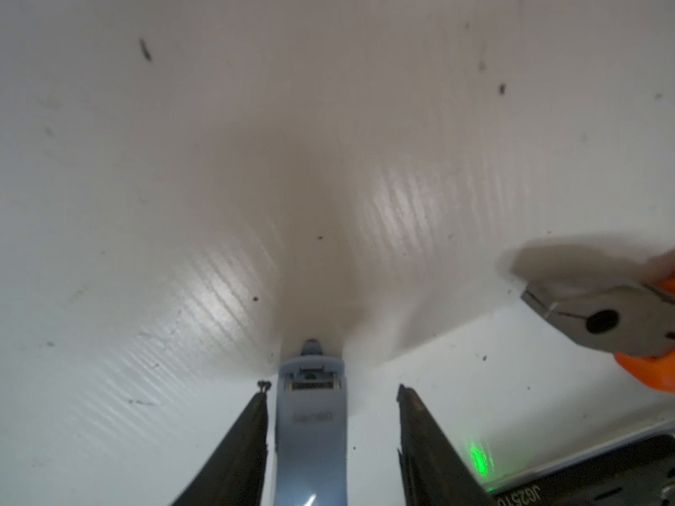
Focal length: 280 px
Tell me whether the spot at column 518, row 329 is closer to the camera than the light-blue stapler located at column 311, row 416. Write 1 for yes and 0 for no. 0
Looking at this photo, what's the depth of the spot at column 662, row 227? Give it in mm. Around 102mm.
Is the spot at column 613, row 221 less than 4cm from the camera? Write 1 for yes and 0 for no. 0
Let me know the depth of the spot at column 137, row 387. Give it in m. It's 0.102m away.
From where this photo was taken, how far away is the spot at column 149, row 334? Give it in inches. About 3.7in.
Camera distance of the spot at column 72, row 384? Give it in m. 0.096m or so.
